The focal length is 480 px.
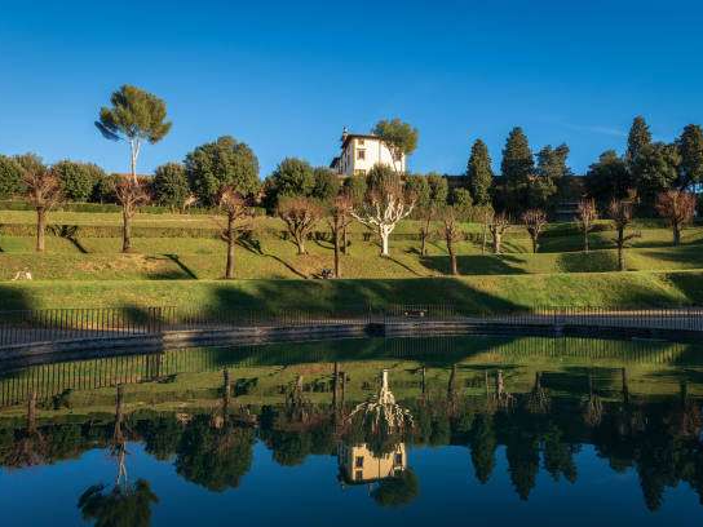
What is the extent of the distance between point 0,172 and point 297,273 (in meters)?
40.3

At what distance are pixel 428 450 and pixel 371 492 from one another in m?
1.68

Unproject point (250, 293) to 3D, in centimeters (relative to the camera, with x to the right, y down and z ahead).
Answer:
(-581, 175, 2778)

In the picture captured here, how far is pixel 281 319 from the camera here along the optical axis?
1002 inches

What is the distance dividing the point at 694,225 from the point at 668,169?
11412 millimetres

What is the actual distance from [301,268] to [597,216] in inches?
1978

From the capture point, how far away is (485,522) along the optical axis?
560cm

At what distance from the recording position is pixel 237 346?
62.8ft

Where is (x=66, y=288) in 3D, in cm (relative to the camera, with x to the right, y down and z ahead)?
(-1404, 124, 2413)

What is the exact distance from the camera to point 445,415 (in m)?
9.60

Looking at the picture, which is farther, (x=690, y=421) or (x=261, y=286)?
(x=261, y=286)

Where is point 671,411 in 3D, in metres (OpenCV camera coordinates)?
(6.41, 2.97, 9.45)

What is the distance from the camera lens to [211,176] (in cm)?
6339

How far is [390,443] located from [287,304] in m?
20.1

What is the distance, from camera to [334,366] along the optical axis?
15.0m

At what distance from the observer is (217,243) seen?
4565 cm

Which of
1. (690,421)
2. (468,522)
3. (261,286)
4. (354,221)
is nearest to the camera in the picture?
(468,522)

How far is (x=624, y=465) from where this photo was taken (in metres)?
7.01

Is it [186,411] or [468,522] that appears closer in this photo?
[468,522]

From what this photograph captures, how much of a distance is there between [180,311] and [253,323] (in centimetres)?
411

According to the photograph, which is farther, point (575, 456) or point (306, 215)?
point (306, 215)

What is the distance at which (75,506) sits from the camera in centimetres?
605

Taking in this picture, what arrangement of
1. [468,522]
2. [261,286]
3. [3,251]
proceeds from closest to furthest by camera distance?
1. [468,522]
2. [261,286]
3. [3,251]
